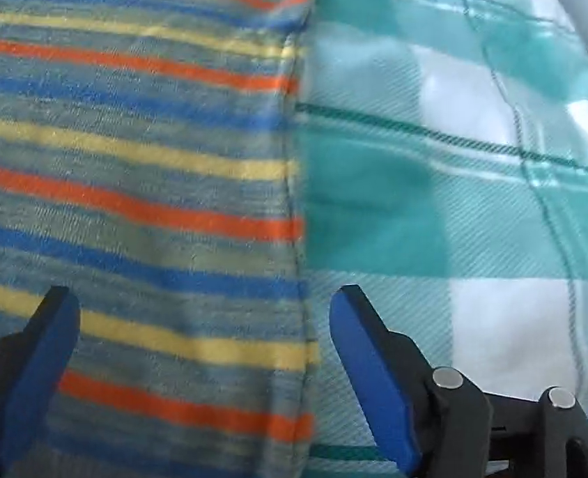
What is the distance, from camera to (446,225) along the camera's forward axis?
0.20 m

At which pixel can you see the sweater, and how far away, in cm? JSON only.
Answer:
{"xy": [56, 155], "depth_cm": 16.3}

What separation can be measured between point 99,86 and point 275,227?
11.0 centimetres

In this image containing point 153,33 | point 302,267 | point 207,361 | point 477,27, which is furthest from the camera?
point 477,27

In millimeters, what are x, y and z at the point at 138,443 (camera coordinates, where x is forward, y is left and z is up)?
(135, 51, -76)

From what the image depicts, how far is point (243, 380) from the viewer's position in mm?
152

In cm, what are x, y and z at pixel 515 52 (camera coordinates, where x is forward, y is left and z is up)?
(29.8, -19.3, 14.2)

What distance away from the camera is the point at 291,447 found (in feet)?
0.48

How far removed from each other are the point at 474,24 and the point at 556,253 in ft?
0.66

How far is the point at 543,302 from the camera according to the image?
0.617 feet

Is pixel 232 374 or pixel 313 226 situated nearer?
pixel 232 374

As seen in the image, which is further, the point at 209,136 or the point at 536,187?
the point at 536,187

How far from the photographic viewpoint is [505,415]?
7.9cm

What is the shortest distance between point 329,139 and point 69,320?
0.15 metres

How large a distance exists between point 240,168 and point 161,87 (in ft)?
0.20

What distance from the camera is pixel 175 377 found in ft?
0.48

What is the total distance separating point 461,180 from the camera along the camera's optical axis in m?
0.22

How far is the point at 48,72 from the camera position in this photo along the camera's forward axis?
0.18m
